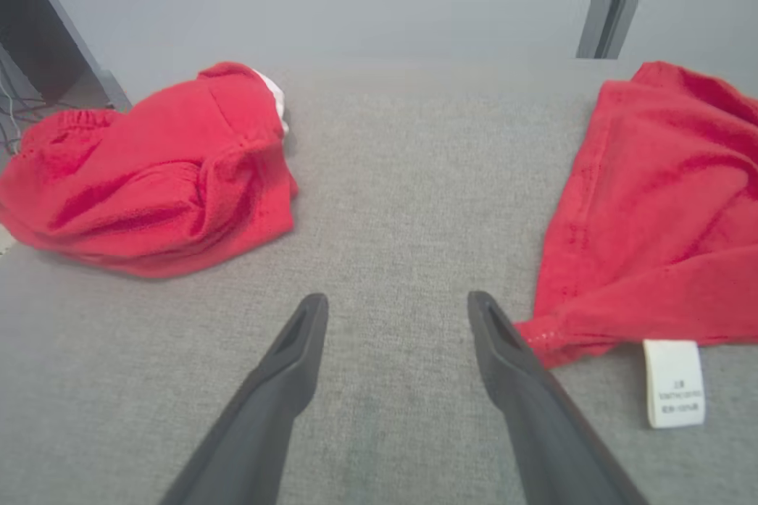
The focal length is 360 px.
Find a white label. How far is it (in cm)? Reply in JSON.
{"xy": [674, 361], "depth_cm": 13.0}
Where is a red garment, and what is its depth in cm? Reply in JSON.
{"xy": [722, 156], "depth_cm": 17.8}
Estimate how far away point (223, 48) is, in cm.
66.3
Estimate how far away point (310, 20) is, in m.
0.602
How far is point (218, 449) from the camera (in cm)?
5.8
